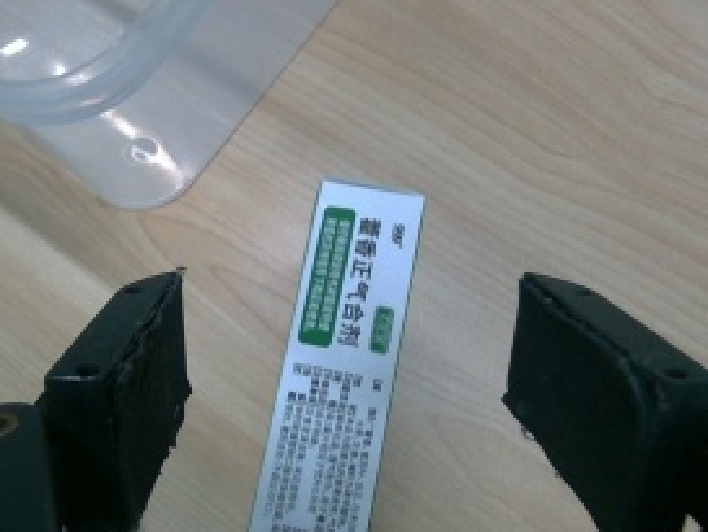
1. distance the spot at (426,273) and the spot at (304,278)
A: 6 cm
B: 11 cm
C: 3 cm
B
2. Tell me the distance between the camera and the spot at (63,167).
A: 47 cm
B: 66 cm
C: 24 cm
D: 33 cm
C
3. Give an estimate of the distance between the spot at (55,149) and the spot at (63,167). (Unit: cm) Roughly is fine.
1 cm
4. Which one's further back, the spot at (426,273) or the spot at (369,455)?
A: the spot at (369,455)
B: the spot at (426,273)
B
